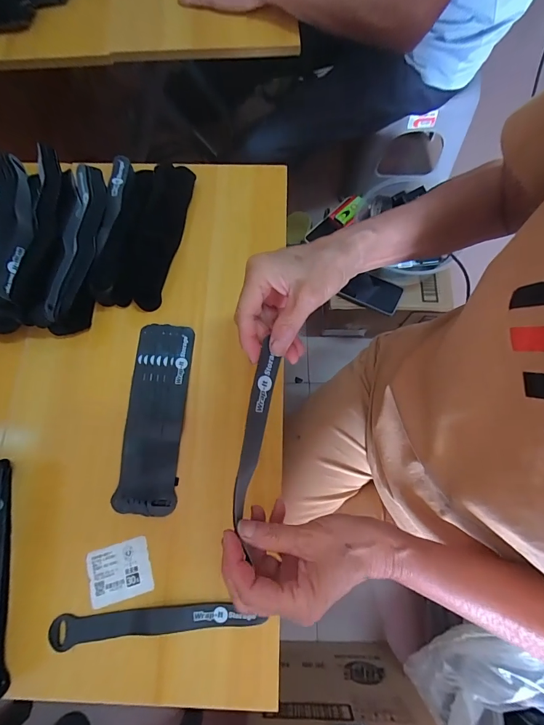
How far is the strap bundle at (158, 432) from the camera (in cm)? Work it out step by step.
Endpoints: (164, 324), (143, 516)
Physical size ≈ 20.7 cm
Apparent size = √((164 − 143)² + (516 − 324)²) = 193 px
Focal length ≈ 350 px
Depth = focal length × physical size ÷ apparent size = 350 × 20.7 ÷ 193 = 37.5 cm
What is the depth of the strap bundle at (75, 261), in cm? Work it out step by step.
Endpoints: (92, 167), (64, 336)
Physical size ≈ 19.9 cm
Apparent size = √((92 − 64)² + (336 − 167)²) = 171 px
Depth = focal length × physical size ÷ apparent size = 350 × 19.9 ÷ 171 = 40.7 cm
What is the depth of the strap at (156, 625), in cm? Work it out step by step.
Endpoints: (51, 647), (265, 618)
Physical size ≈ 19.5 cm
Apparent size = √((265 − 51)² + (647 − 618)²) = 216 px
Depth = focal length × physical size ÷ apparent size = 350 × 19.5 ÷ 216 = 31.6 cm
